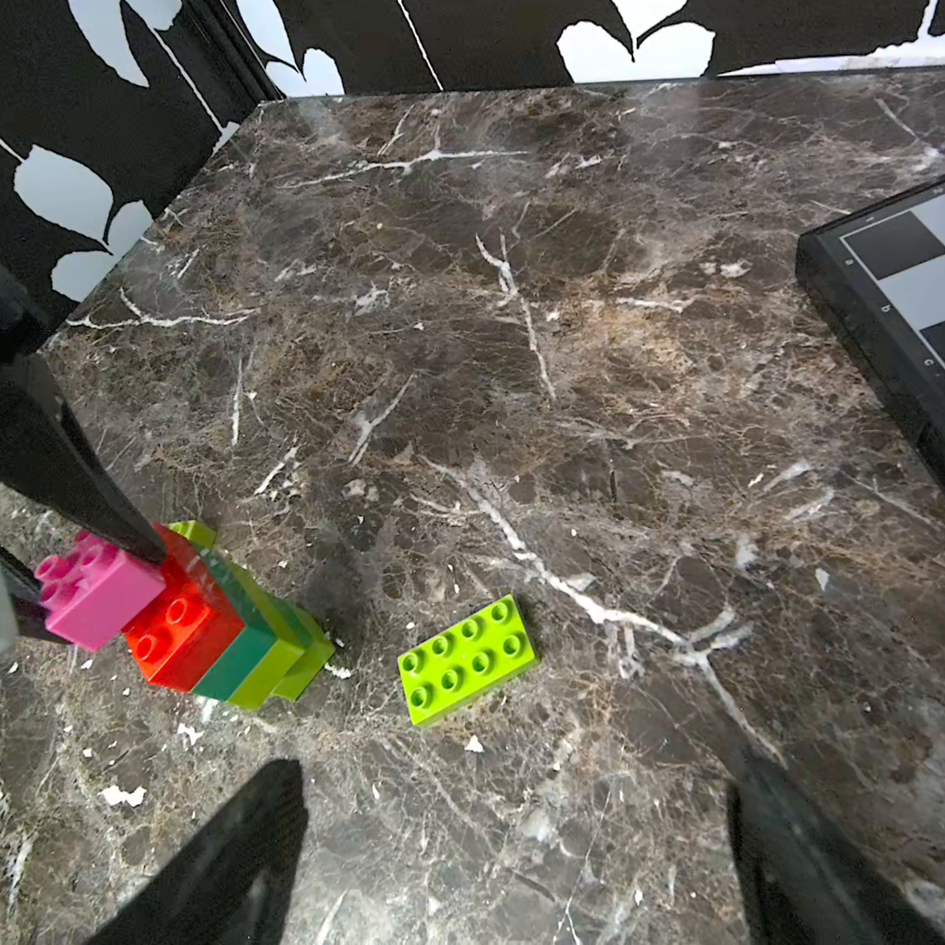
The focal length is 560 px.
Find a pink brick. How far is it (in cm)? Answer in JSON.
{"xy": [101, 598], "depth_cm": 19.6}
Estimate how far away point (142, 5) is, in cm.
62.2
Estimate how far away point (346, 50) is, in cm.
61.9
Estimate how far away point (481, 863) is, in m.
0.227
